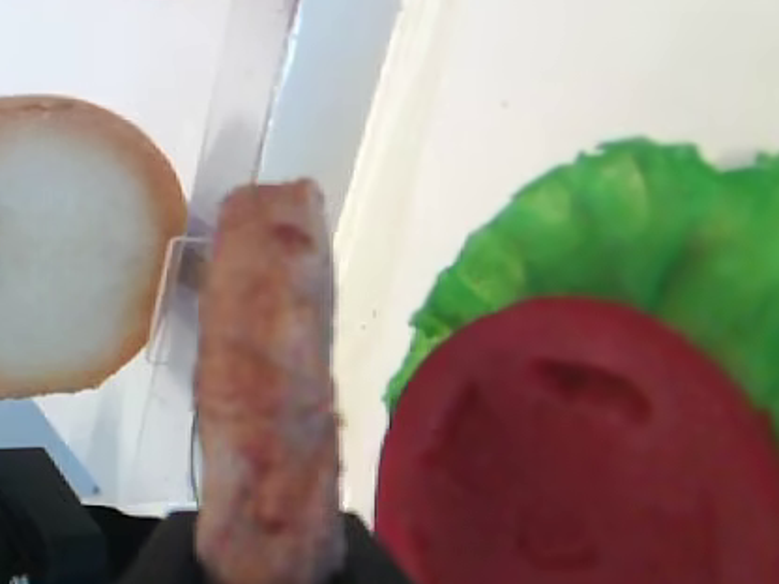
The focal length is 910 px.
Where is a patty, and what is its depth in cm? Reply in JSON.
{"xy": [266, 394], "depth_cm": 9.6}
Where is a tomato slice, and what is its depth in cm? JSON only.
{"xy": [592, 526], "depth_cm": 14.9}
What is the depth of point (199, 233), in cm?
29.4
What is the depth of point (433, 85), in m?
0.215
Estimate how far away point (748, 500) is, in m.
0.128
